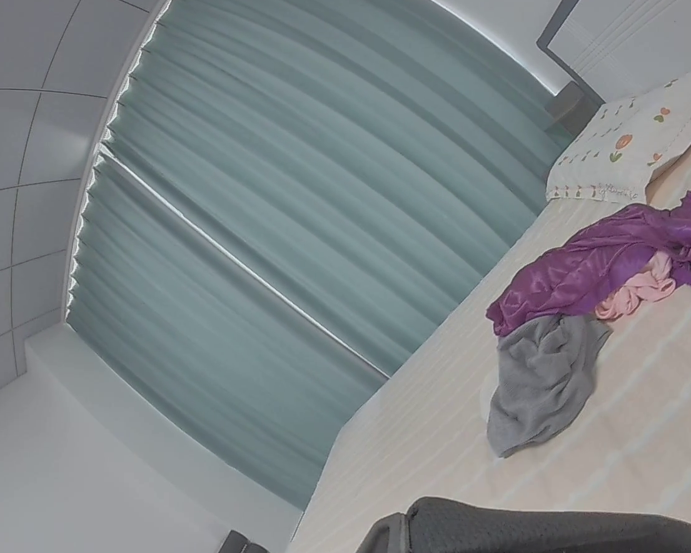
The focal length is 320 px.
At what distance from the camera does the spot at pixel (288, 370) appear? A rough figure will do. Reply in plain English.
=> I'd say 2.0 m.
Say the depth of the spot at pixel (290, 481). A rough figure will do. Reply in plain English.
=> The depth is 2.3 m.
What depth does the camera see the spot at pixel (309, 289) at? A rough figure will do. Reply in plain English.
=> Estimated at 1.8 m.
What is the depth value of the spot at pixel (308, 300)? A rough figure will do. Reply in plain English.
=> 1.8 m from the camera.
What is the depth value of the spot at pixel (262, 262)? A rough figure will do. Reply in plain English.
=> 1.9 m or so.
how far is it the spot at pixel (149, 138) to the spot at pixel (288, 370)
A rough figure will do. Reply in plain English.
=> 1.7 m
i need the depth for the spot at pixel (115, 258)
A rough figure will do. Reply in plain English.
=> Somewhere near 2.2 m.
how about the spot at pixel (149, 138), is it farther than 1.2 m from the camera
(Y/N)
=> Y
